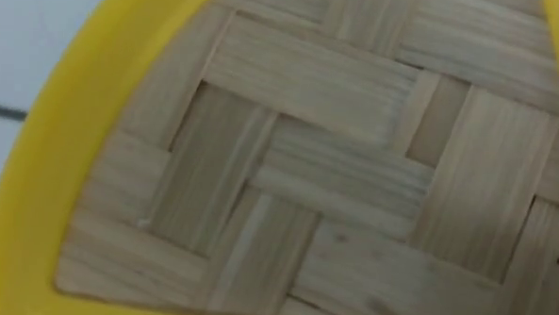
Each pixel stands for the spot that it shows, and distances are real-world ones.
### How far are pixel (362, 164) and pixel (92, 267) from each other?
4.7 centimetres

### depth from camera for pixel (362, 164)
13.5 centimetres

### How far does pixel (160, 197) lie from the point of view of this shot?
14.2 centimetres

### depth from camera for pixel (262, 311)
13.3 centimetres

